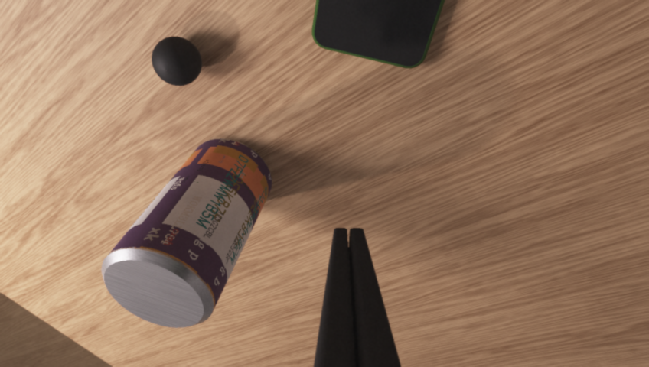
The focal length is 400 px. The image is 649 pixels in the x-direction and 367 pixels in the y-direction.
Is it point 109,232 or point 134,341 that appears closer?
point 109,232

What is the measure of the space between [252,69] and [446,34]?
0.12m

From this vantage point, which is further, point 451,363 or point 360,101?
point 451,363

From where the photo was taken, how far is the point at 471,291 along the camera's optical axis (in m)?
0.35

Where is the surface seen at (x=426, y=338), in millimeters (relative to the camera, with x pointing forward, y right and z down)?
(402, 102, 155)

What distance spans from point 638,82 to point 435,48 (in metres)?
0.11

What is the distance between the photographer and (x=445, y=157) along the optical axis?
0.28 metres

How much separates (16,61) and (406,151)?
29.2 cm

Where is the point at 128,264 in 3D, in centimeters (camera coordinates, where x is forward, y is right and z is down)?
(21.0, -10.2, 4.3)

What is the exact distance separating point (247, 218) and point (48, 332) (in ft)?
7.34

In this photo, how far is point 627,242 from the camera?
0.952 feet

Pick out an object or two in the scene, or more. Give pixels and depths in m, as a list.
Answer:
- can (190, 236): 0.221 m
- ball (177, 60): 0.240 m

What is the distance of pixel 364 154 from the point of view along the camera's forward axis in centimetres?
28.7

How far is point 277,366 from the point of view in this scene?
0.49 m

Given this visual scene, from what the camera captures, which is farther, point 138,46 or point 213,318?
point 213,318

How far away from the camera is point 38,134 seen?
13.14 inches

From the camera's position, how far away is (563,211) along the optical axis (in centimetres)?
28.4

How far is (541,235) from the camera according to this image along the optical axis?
300 millimetres
